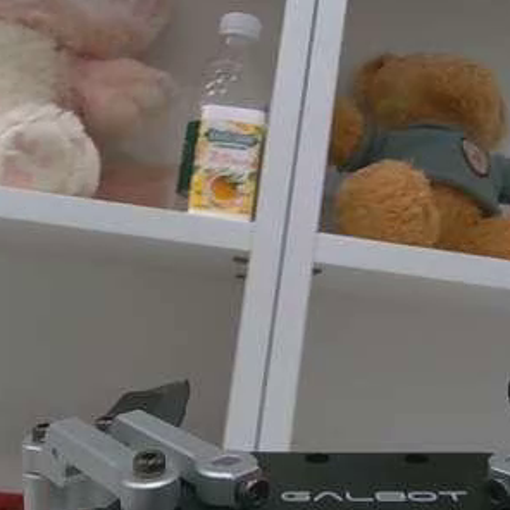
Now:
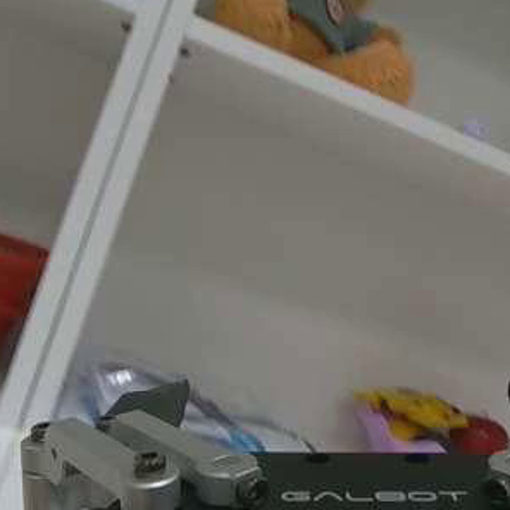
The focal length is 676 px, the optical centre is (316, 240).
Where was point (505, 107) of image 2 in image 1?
out of view
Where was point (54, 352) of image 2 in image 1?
out of view
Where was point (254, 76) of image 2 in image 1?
[407, 281]
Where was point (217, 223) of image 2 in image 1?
[387, 434]
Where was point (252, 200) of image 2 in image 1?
[422, 397]
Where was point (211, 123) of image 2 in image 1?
[353, 317]
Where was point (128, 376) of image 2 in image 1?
out of view
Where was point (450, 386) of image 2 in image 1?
out of view
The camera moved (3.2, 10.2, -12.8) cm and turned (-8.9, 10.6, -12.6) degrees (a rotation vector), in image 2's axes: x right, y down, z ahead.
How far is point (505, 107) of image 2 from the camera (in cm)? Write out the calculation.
Match in image 1: out of view, so can't triangulate
Estimated depth ≈ 87.6 cm
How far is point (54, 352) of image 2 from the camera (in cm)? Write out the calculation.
Match in image 1: out of view, so can't triangulate
Estimated depth ≈ 50.7 cm
